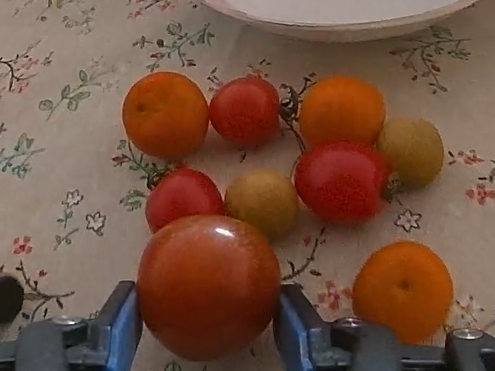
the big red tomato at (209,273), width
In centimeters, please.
It measures about 3.5 centimeters.
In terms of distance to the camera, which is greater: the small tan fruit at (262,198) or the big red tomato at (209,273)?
That would be the small tan fruit.
